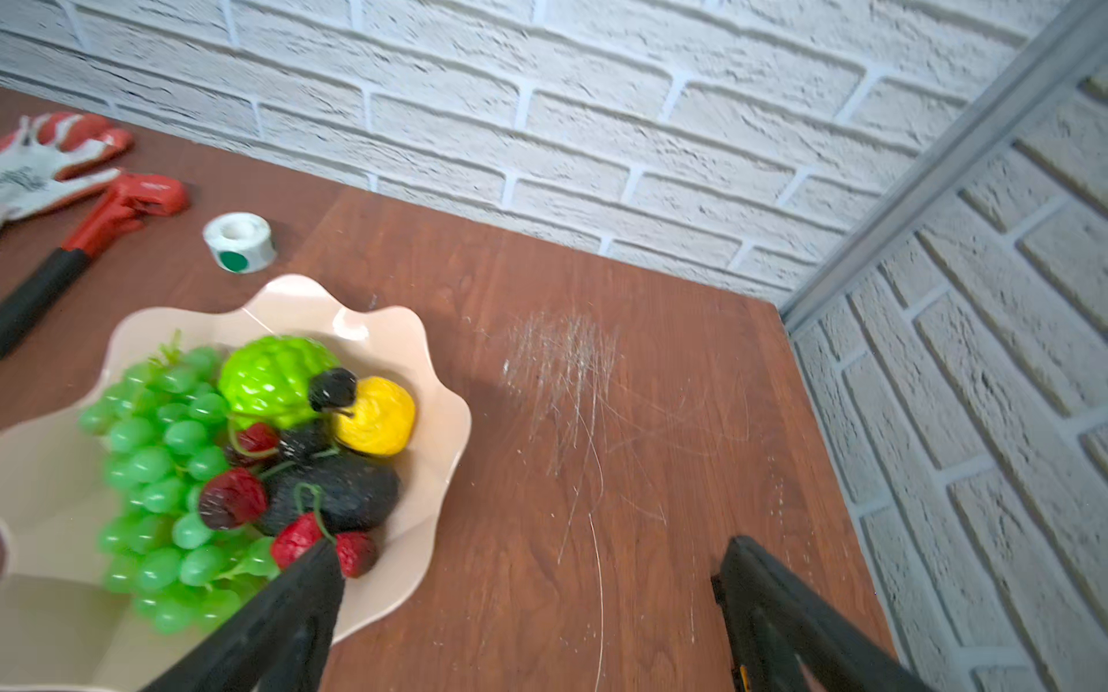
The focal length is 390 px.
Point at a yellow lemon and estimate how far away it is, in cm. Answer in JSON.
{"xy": [375, 431], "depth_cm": 25.6}
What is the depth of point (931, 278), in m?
0.39
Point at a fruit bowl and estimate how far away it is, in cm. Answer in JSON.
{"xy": [75, 638], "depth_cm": 18.5}
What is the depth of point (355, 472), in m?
0.24
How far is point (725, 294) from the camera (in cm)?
52.5
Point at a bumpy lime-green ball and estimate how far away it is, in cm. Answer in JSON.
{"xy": [271, 368], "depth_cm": 24.8}
